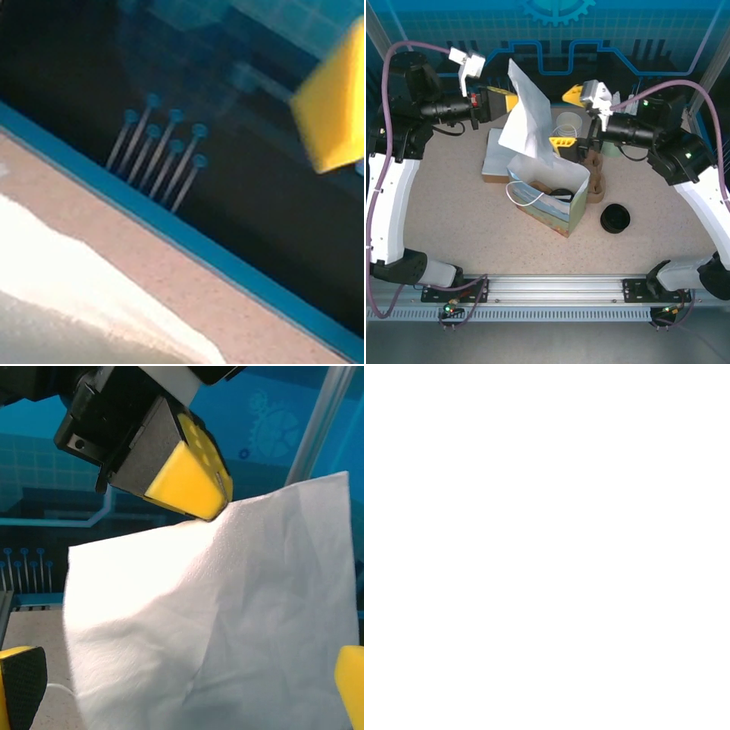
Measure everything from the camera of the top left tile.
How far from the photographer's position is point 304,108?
18.7 cm

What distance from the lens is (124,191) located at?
38.25 inches

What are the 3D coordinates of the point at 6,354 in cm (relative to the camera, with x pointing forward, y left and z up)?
(11.7, 2.9, -2.8)

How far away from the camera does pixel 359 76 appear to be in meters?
0.173

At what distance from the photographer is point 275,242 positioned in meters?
0.927

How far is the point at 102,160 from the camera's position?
99.1cm

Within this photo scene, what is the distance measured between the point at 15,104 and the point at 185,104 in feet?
0.885

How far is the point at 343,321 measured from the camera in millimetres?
932

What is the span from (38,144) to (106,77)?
141 mm

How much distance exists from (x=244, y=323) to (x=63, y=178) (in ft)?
0.990

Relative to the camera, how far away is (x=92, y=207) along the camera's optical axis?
0.912 meters

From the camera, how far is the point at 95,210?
90.9cm

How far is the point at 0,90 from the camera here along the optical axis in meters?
1.012

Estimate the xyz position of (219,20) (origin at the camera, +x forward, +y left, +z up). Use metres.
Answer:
(0.828, -0.045, 0.192)

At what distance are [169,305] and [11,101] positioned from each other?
39.2 cm

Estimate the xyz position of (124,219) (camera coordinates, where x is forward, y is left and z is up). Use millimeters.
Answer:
(918, 74, -49)
